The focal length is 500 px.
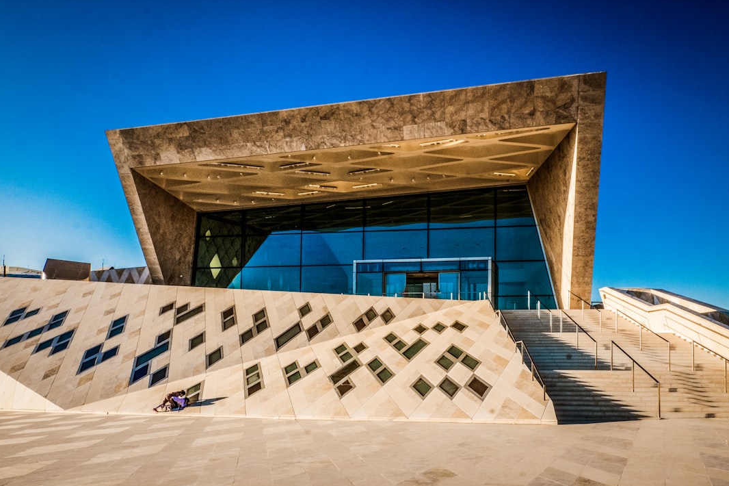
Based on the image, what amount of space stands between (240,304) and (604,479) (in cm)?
1429

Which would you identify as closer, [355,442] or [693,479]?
[693,479]

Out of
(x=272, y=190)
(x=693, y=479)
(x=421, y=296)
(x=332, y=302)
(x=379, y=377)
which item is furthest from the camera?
(x=272, y=190)

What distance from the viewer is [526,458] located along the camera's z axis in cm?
667

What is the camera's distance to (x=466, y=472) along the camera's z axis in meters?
5.97

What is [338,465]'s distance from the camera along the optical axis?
6.48 meters

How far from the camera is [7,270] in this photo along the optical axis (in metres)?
40.0

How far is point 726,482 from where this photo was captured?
5331 millimetres

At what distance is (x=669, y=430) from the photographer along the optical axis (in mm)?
8557

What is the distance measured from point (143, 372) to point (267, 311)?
13.9ft

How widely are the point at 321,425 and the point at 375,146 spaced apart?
36.6 feet

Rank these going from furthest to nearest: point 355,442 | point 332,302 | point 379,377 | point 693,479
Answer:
1. point 332,302
2. point 379,377
3. point 355,442
4. point 693,479

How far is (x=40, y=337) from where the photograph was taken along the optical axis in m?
17.3

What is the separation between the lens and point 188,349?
16.0 meters

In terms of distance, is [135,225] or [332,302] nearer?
[332,302]

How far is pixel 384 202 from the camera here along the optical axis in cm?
2610

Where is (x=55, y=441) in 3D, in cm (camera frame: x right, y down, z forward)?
(-538, 345, 871)

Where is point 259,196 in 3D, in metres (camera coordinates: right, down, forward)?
(-5.50, -2.42, 26.30)

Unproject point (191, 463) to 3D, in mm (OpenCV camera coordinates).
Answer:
(-2325, 2960, 6755)

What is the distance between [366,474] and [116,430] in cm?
673

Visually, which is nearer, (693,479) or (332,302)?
(693,479)

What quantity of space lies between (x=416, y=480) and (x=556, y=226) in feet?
56.6

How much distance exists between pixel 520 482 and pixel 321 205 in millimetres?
22448
